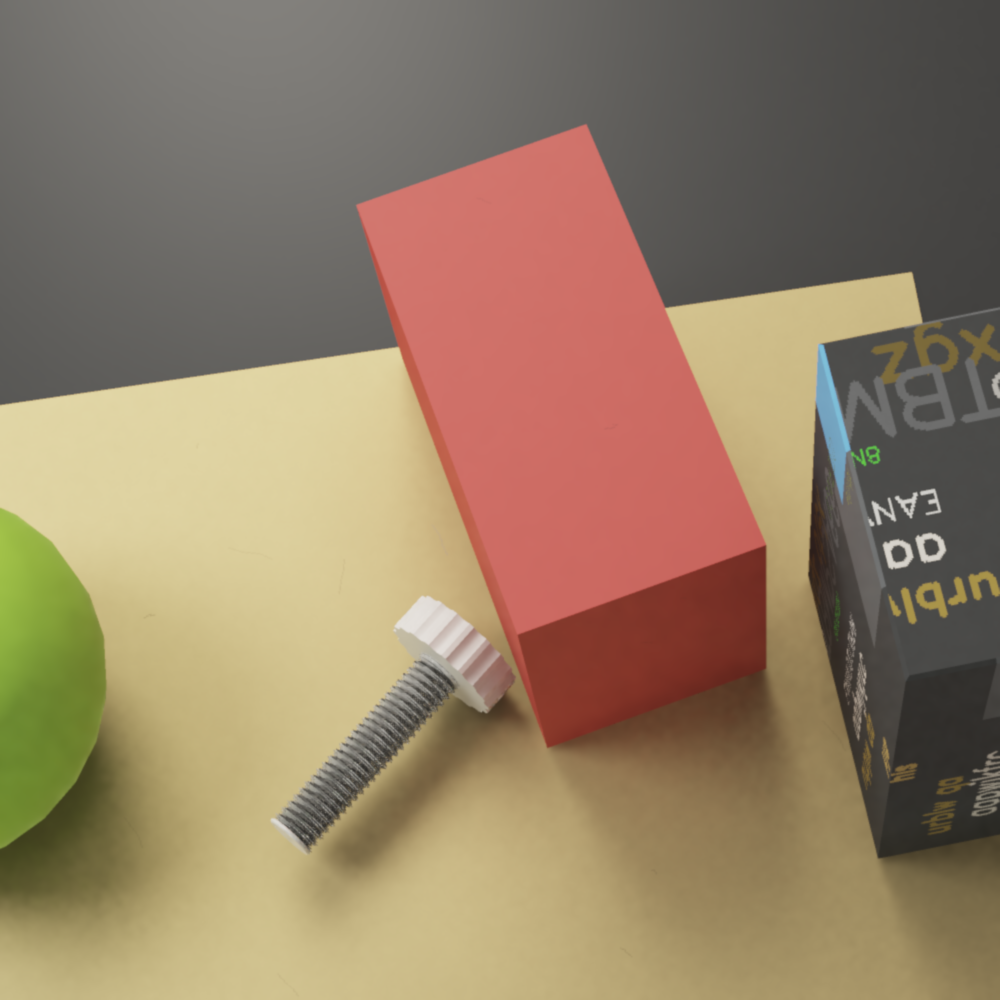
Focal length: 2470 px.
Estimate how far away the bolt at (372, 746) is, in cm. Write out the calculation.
Physical span: about 6.2 cm
Edge pixels: (288, 840), (476, 630)
Span in pixels = sqrt((476 - 288)^2 + (840 - 630)^2) = 282 px
Depth = focal length * physical span / span in pixels = 2470 * 6.2 / 282 = 54.3 cm
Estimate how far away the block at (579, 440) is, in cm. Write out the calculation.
Physical span: about 12.9 cm
Edge pixels: (476, 163), (676, 700)
Span in pixels = sqrt((676 - 476)^2 + (700 - 163)^2) = 573 px
Depth = focal length * physical span / span in pixels = 2470 * 12.9 / 573 = 55.6 cm
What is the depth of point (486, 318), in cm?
52.5
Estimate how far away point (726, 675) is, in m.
0.562
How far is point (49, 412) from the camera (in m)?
0.612
